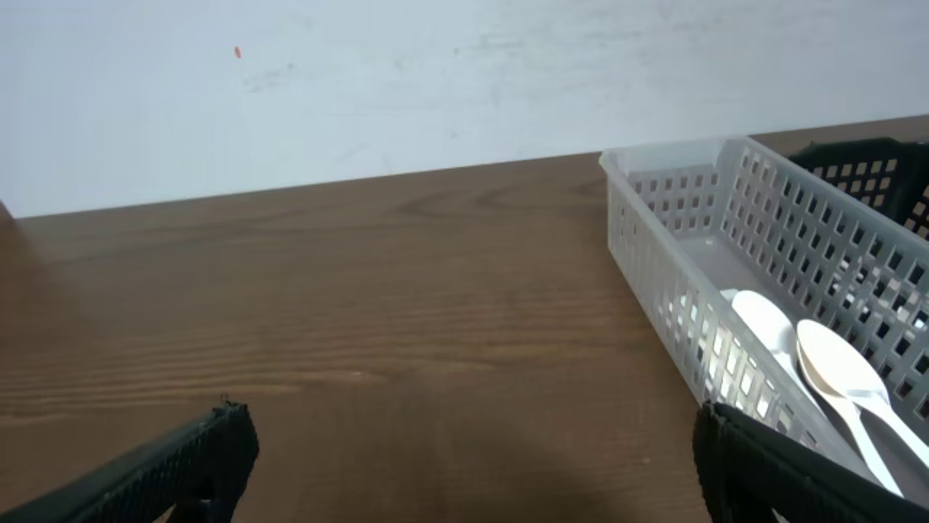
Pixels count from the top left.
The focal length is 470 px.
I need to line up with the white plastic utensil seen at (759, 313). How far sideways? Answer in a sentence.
The lateral move that lines the hand up with the white plastic utensil seen at (759, 313) is 20.0cm to the right.
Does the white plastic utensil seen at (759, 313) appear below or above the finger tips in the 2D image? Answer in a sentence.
In the 2D image, the white plastic utensil seen at (759, 313) is above the finger tips.
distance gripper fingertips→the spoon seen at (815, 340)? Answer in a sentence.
Measured from the fingertips, the spoon seen at (815, 340) is 28.9cm away.
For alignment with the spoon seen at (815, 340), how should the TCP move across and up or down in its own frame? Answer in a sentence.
In the gripper frame, pointing the fingers straight at the spoon seen at (815, 340) calls for a shift of 21.4cm to the right and 9.8cm down.
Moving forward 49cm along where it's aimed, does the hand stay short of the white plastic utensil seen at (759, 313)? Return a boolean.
false
